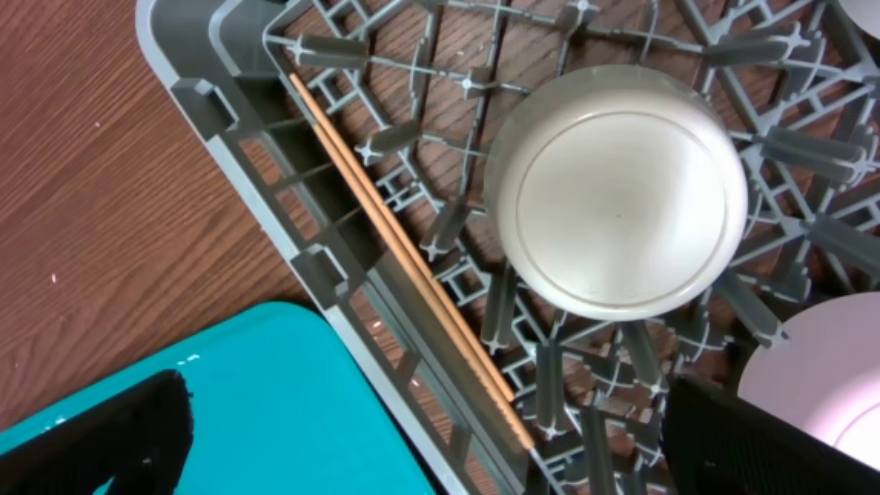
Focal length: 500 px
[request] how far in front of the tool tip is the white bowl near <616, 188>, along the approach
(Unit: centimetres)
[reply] 11.3 centimetres
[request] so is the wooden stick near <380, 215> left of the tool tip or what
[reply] Yes
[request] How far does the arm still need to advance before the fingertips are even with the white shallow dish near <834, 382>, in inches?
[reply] 3.5 inches
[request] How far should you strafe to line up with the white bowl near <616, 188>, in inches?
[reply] 3.0 inches to the right
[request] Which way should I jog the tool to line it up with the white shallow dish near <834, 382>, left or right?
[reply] Right
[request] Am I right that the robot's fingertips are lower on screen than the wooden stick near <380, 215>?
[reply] Yes
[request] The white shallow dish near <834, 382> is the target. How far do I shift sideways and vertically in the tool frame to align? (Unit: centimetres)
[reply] 17.2 centimetres to the right, 7.8 centimetres down
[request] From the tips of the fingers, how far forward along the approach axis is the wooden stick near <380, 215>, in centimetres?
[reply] 20.4 centimetres
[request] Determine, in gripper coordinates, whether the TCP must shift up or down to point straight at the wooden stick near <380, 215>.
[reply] Down
